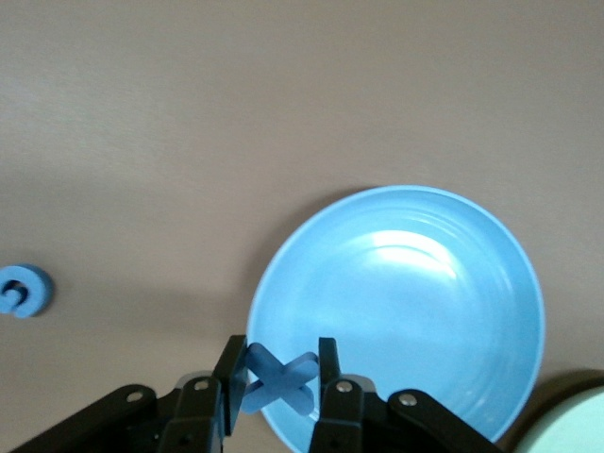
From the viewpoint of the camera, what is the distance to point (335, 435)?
0.088 m

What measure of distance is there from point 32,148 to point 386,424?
0.817 ft

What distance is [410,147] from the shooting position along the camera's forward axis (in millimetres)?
253

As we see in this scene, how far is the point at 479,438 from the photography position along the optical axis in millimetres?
93

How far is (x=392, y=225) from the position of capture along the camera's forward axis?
0.244 m

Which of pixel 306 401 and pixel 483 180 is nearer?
pixel 306 401

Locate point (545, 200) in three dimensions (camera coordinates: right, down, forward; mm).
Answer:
(178, -22, 269)

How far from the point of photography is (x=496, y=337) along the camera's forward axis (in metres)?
0.257

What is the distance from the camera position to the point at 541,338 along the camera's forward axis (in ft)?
0.799

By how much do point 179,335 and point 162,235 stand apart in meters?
0.068

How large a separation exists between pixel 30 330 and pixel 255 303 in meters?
0.147

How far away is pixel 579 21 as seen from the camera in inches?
10.33

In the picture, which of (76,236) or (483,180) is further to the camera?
(483,180)

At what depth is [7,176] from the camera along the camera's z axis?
8.77 inches

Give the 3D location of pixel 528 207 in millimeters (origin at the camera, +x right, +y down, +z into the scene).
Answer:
(164, -17, 267)

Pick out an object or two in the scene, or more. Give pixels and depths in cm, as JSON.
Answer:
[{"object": "blue plate", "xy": [454, 312], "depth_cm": 25.8}]

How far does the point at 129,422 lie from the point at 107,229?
161 mm

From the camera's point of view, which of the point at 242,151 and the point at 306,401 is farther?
the point at 242,151
